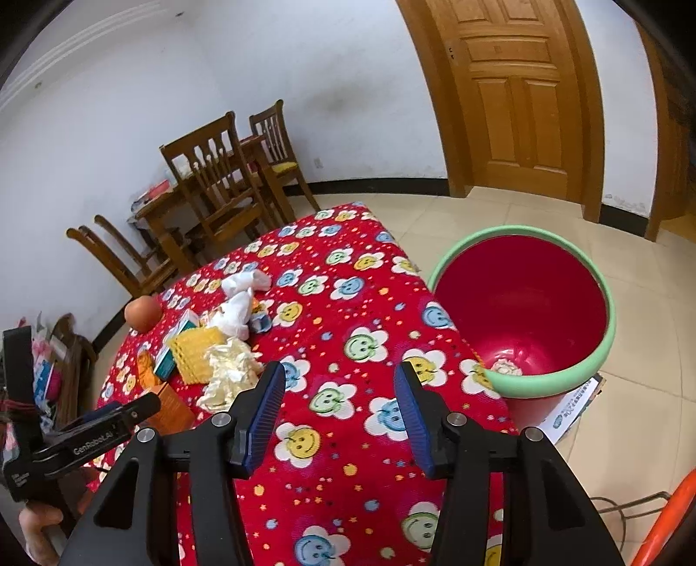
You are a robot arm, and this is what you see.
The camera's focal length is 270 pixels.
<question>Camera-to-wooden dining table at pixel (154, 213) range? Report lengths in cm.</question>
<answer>approximately 98.5 cm</answer>
